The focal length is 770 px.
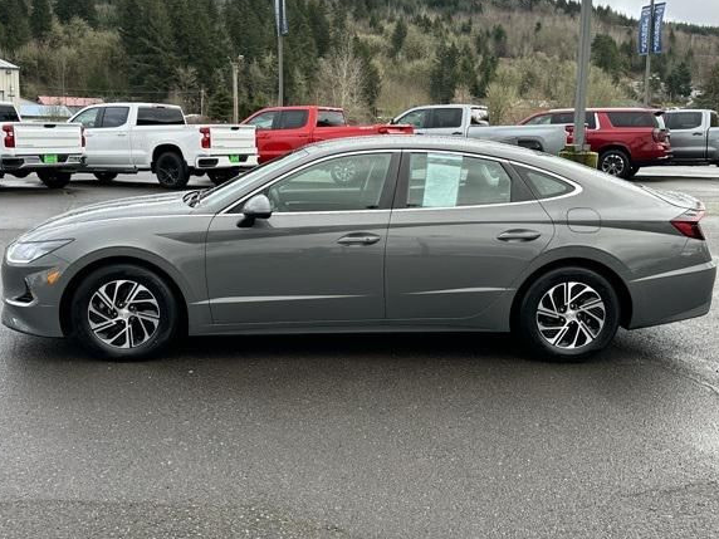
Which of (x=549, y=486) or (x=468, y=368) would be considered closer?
(x=549, y=486)

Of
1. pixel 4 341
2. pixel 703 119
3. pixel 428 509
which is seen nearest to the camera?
pixel 428 509

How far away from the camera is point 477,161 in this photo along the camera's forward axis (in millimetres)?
5274

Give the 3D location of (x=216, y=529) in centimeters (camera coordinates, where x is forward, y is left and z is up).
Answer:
(311, 57, -104)

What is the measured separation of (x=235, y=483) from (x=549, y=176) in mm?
3025

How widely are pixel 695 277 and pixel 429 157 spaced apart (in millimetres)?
1966

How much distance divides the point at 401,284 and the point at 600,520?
2.17m

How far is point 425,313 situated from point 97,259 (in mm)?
2161

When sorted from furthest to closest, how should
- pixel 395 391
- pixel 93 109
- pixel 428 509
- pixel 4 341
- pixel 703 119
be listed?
1. pixel 703 119
2. pixel 93 109
3. pixel 4 341
4. pixel 395 391
5. pixel 428 509

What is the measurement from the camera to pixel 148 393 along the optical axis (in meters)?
4.59

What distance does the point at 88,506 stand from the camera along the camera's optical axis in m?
3.26

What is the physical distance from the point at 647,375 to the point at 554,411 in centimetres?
102

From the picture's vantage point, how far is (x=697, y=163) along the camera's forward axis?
21.5m

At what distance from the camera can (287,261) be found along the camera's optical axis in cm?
499

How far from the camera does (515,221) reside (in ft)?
16.8

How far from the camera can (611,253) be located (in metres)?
5.12

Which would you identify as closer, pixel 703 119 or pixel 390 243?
pixel 390 243

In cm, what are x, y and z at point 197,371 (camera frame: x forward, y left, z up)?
(501, 104, -66)

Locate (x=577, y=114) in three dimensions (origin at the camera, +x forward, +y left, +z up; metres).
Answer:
(13.83, -3.89, 2.76)

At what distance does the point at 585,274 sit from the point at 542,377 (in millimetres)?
748

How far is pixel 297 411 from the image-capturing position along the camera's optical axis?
4.36m

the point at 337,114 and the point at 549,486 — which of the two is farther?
the point at 337,114

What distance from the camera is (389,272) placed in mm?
5031
